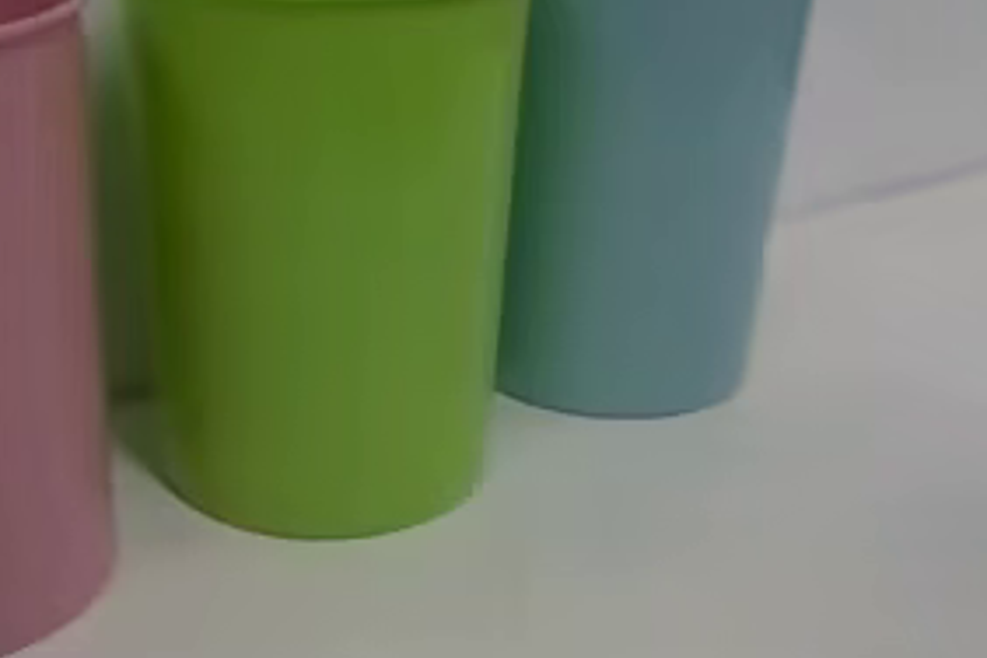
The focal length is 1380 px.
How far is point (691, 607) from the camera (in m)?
0.539
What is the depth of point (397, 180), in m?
0.500
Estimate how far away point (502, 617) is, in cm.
53.2
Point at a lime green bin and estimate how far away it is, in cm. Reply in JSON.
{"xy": [327, 169], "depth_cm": 49.2}
